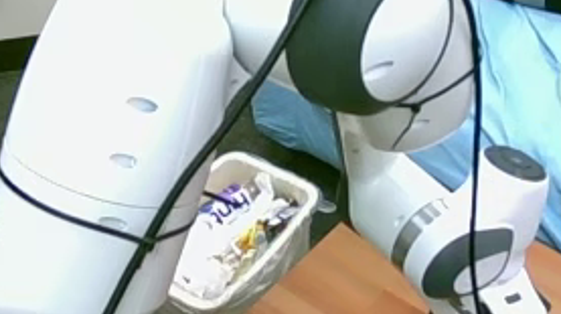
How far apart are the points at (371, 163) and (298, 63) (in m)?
0.369
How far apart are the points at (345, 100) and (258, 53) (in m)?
0.059
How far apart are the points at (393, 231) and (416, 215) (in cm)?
2.8
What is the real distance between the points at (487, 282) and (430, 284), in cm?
6.6
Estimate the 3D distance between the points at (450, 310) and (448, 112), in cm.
40.8
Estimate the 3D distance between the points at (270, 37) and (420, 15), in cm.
7.9
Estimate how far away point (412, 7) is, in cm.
39.4
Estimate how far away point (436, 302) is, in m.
0.960
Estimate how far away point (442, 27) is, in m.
0.414
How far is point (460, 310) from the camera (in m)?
0.920
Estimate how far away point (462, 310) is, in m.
0.917
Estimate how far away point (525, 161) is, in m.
0.794
